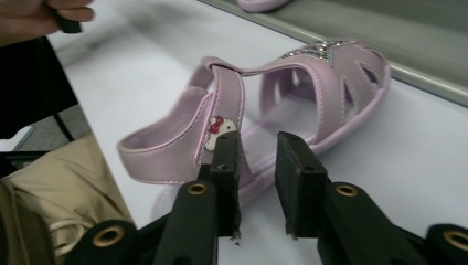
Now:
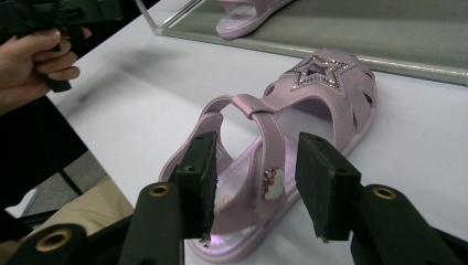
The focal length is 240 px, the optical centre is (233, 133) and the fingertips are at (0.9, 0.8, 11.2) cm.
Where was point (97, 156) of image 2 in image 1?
[86, 111]
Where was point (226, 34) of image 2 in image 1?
[246, 6]
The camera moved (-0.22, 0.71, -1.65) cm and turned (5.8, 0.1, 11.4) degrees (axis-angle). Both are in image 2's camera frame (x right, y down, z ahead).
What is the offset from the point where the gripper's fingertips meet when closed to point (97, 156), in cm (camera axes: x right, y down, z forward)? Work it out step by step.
Same point in image 1: (86, 111)
Lens distortion: small
Corrected for the turn = (86, 111) rotated by (-5.8, -0.1, -11.4) degrees = (86, 165)
Shift in x = 86 - 97 = -11 px
Pixels from centre = 86 - 233 = -147 px
Depth = (focal length * move right - pixels from centre * move ahead) / shift = (240 * (-0.22) - (-147) * (-1.65)) / (-11) = (-52.8 - 242.55) / (-11) = -295.35 / (-11) = 26.9 cm
Right of the camera = (x - centre x) * depth / focal length = (97 - 233) * 26.9 / 240 = -15.2 cm
Down from the camera = (y - centre y) * depth / focal length = (156 - 133) * 26.9 / 240 = 2.6 cm
Offset = (right, down, depth) - fingertips = (-15.2, 2.6, 26.9) - (0.9, 0.8, 11.2) = (-16.1, 1.8, 15.7) cm
Between the fingers? no
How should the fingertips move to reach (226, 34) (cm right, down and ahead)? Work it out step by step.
Same point in image 1: (246, 6)
Lens distortion: small
Corrected for the turn = (246, 6) rotated by (-5.8, -0.1, -11.4) degrees = (223, 35)
Shift in x = 223 - 226 = -3 px, too small to triangulate
Depth by eye: about 29.7 cm
Right of the camera = (x - centre x) * depth / focal length = (226 - 233) * 29.7 / 240 = -0.9 cm
Down from the camera = (y - centre y) * depth / focal length = (34 - 133) * 29.7 / 240 = -12.3 cm
Offset = (right, down, depth) - fingertips = (-0.9, -12.3, 29.7) - (0.9, 0.8, 11.2) = (-1.8, -13.1, 18.5) cm
Between the fingers? no
